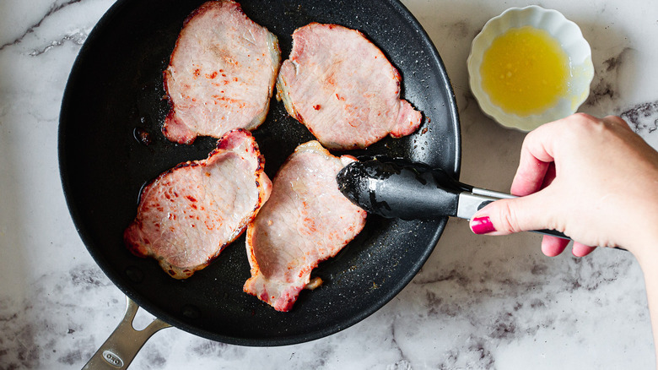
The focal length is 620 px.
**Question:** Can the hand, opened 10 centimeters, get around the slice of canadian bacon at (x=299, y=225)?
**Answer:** yep

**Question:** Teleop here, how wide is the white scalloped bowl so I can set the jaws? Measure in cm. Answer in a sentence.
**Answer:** It measures about 9.4 centimeters.

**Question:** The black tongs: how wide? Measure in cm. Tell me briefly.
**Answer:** 3.9 centimeters wide.

